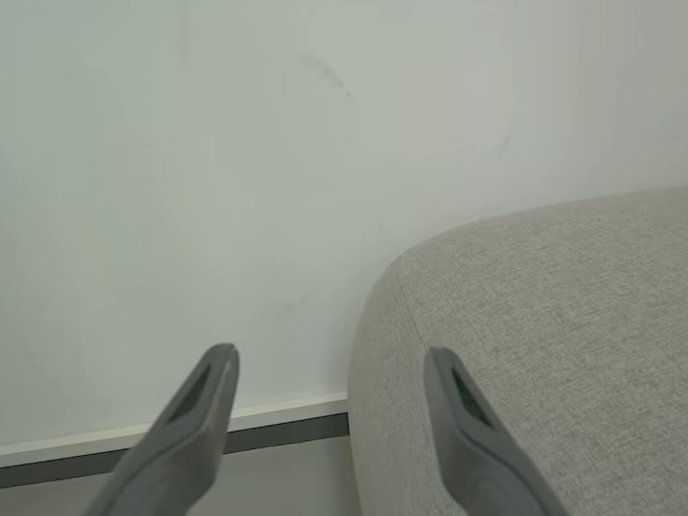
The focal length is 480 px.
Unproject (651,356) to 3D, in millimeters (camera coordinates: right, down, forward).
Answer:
(120, 38, 181)

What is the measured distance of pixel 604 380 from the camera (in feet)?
0.58

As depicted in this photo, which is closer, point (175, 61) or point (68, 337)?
point (175, 61)

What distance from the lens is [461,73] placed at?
428mm

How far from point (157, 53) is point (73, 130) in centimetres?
9.7

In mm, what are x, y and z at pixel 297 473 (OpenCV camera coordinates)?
(-59, 263, 546)

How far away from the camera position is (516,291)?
243 mm

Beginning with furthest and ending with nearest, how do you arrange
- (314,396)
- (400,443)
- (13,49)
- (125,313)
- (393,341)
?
1. (314,396)
2. (125,313)
3. (13,49)
4. (393,341)
5. (400,443)

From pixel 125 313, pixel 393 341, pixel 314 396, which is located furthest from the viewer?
pixel 314 396

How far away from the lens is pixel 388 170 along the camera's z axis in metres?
0.46

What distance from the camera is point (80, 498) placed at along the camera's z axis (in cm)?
52.4

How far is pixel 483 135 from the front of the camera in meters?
0.46

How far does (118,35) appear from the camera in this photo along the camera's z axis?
383mm

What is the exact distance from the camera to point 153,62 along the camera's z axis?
15.49 inches

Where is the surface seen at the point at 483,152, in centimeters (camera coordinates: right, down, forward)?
(12.9, -9.7, 46.3)

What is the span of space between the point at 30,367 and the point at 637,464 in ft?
1.86

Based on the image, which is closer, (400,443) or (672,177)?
(400,443)

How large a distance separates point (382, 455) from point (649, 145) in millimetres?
426

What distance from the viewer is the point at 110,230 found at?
17.55 inches

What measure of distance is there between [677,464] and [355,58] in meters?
0.37

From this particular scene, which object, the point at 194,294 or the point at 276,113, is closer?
the point at 276,113

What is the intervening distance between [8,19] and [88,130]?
90 mm

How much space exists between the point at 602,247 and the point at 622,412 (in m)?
0.12
